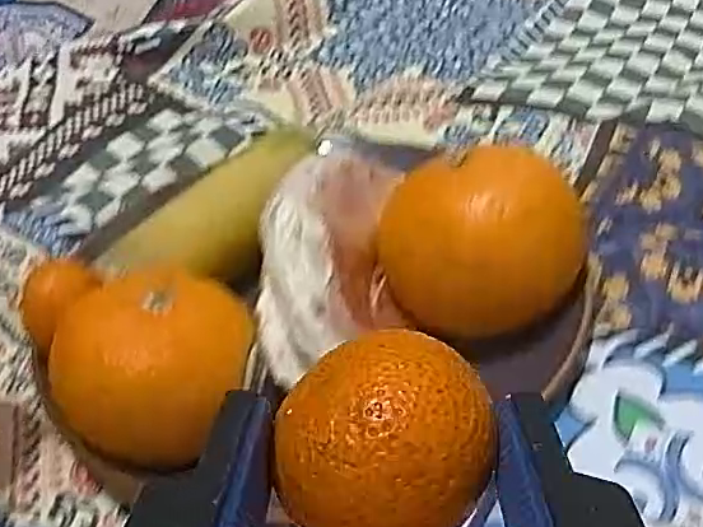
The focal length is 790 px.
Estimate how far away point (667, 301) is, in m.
0.256
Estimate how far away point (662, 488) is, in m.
0.201
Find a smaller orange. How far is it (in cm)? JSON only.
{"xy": [56, 294], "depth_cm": 23.9}
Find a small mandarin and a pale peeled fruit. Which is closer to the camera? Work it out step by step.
Small mandarin: pixel (387, 402), depth ≈ 11.1 cm
Pale peeled fruit: pixel (317, 262), depth ≈ 23.3 cm
Comparison: 11.1 < 23.3
Answer: small mandarin
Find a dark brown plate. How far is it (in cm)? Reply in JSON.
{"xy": [546, 358], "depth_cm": 23.1}
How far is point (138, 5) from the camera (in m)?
0.921
